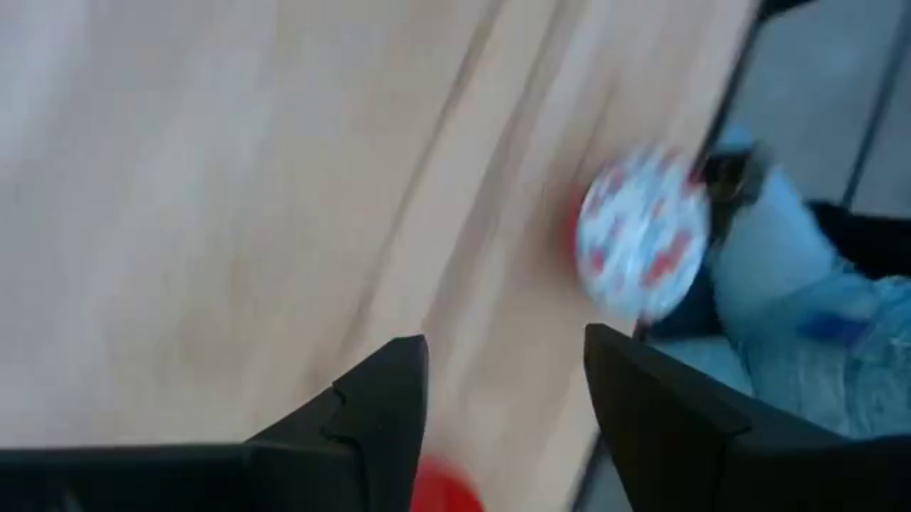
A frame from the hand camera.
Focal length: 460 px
To bring the tool in line with the speckled white round bowl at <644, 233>, nudge it right.
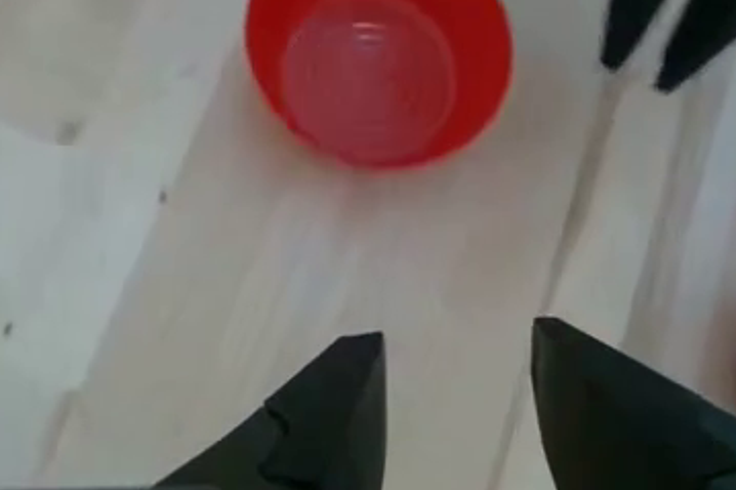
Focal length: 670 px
To bring the tool in line with the plain red mini bowl at <378, 39>, nudge it left.
